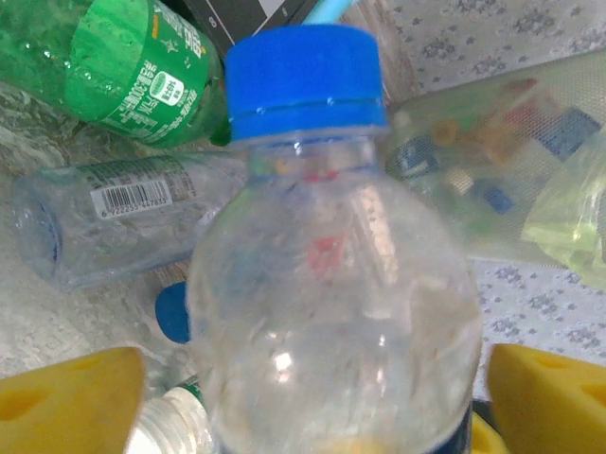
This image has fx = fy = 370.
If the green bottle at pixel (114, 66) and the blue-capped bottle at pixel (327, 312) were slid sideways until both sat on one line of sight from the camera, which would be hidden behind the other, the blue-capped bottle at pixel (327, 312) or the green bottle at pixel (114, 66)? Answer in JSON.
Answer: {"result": "the green bottle"}
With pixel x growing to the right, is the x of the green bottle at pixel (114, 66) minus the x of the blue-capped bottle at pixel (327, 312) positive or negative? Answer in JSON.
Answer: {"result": "negative"}
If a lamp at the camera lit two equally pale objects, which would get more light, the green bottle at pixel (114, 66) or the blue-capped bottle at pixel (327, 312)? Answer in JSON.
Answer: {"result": "the blue-capped bottle"}
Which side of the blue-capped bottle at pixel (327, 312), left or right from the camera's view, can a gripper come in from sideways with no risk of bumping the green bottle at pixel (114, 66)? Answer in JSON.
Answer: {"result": "right"}
